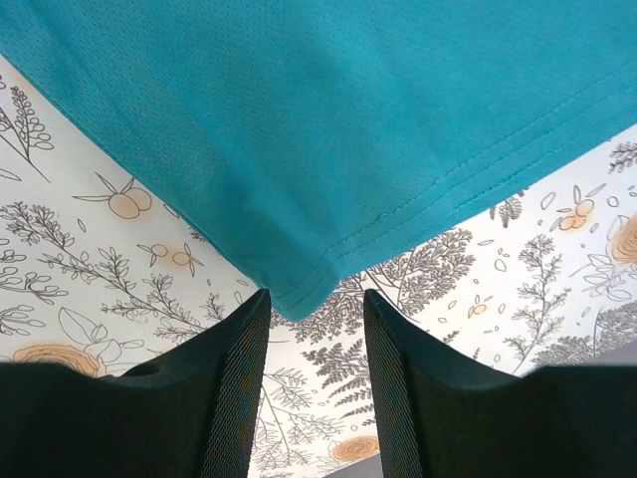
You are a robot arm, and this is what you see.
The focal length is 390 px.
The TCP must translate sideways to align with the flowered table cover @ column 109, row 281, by eight centimetres to the left.
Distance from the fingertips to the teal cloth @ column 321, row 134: six centimetres.
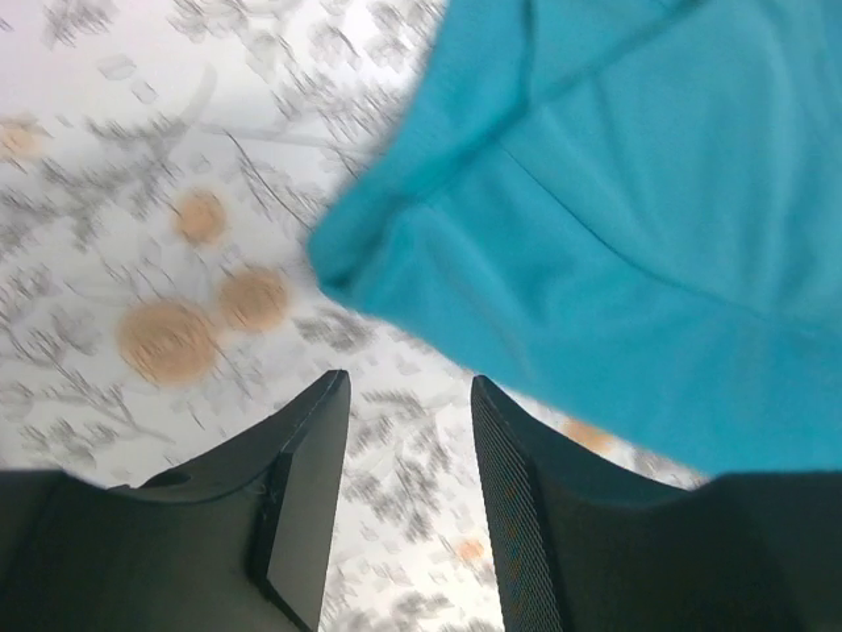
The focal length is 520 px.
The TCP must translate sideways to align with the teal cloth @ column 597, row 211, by eight centimetres to the right.
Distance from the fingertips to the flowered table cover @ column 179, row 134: thirteen centimetres.
